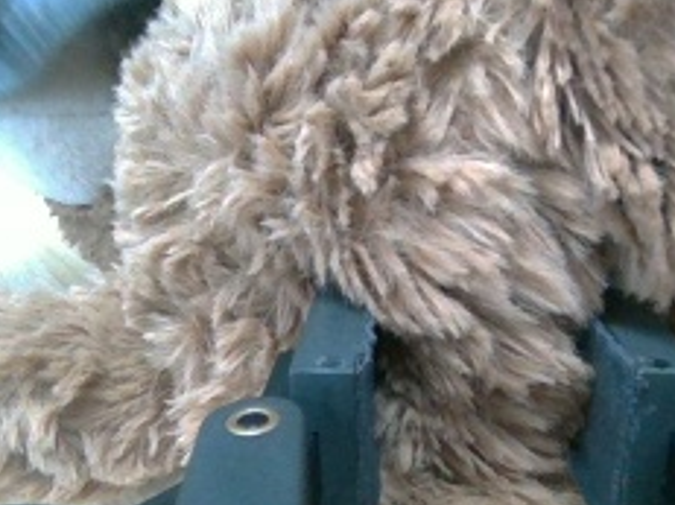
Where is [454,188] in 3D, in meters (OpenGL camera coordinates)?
(0.014, 0.008, -0.077)

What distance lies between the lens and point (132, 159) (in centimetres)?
10.1

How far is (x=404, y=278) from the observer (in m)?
0.079

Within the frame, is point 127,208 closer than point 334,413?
No

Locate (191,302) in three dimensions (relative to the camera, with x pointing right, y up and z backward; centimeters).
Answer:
(-2.2, -0.8, -9.9)

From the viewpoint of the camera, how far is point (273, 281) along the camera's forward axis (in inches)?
3.59

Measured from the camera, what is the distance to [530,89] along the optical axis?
0.074m

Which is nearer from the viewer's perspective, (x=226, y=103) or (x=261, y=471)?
(x=261, y=471)

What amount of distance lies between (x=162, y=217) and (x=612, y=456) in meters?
0.071

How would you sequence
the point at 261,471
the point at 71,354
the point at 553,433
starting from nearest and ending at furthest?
the point at 261,471 < the point at 553,433 < the point at 71,354

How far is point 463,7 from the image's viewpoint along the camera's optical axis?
0.245 feet

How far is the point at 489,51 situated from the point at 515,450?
0.053 m

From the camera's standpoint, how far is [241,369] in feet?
0.312

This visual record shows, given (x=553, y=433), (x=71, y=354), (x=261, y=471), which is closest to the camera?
(x=261, y=471)

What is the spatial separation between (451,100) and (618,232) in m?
0.026

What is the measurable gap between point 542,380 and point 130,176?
0.223 ft

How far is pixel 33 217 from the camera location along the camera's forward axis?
0.328 metres

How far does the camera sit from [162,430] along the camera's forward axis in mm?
143

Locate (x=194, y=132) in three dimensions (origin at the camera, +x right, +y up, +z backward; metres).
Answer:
(-0.020, 0.017, -0.093)

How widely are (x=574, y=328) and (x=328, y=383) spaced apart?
0.111 feet

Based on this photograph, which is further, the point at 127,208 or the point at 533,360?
the point at 127,208

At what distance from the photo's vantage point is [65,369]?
14.3 centimetres

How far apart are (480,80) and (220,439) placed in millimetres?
50
